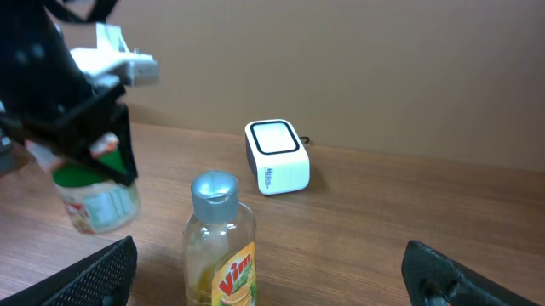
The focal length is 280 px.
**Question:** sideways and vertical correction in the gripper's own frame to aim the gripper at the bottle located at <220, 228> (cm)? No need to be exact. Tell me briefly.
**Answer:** Go 3 cm left and 5 cm down.

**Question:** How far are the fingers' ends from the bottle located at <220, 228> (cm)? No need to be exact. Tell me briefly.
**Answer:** The fingertips are 9 cm from the bottle located at <220, 228>.

